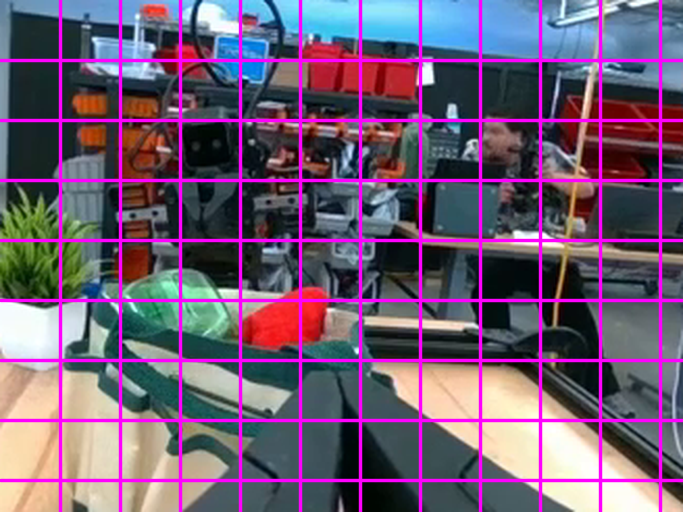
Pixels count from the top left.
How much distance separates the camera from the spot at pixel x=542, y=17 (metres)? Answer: Its depth is about 5.47 m.
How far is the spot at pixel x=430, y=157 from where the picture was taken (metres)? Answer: It's 2.55 m away.
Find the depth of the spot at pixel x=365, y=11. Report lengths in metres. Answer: About 5.33 m.
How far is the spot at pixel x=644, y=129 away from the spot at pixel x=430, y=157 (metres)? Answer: About 3.10 m.
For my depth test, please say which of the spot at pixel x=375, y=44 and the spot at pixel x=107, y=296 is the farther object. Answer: I think the spot at pixel x=375, y=44.
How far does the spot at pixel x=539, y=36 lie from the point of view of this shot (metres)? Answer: Roughly 5.48 m.
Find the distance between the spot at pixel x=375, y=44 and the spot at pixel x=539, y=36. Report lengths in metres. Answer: The distance is about 1.32 m.
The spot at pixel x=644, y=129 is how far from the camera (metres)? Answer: 5.03 m.
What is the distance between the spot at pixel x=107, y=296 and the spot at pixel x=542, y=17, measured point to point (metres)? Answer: Straight line: 5.67 m.
